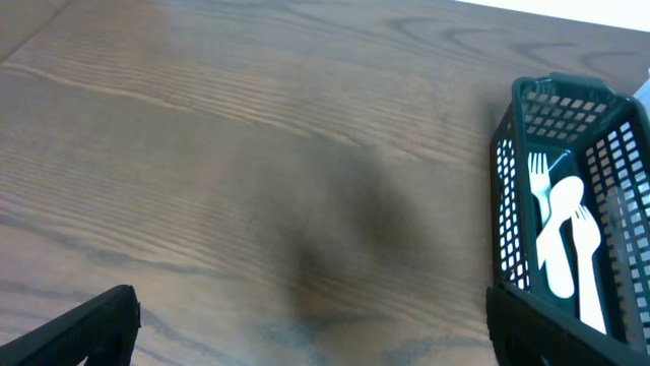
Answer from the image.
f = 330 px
Euclidean distance to the black basket at column 574, row 121 from fingertips (cm) = 40.1
left/right shift for the white spoon at column 565, row 197 (cm) = right 25.3
the fork at column 583, row 223 distance along gripper axis (cm) = 21.4
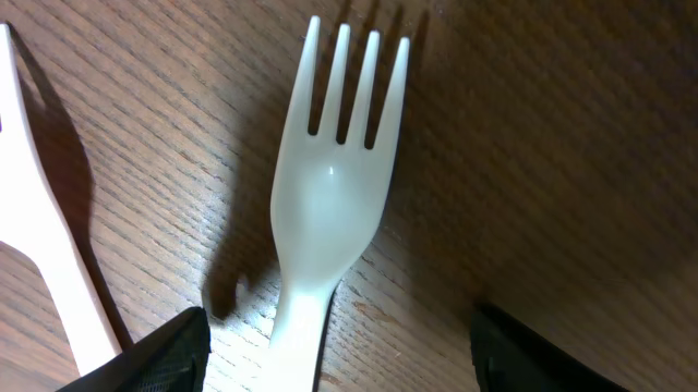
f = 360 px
Euclidean distance to the white fork at column 333, row 175 from fingertips (cm) = 4.1
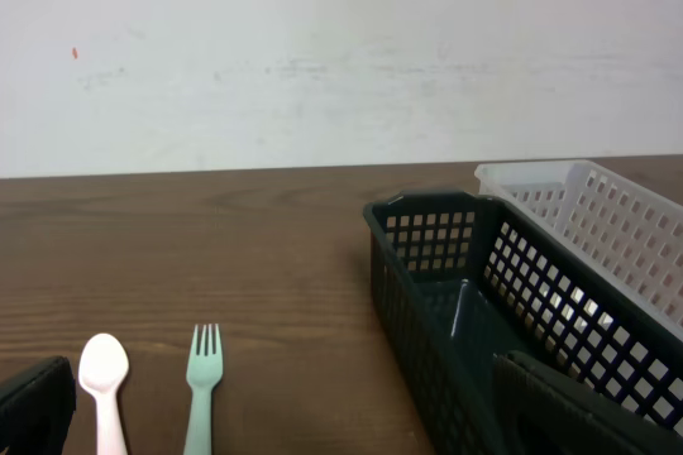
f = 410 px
Euclidean distance to the fork at column 204, row 377 from fingertips (cm) = 21.7
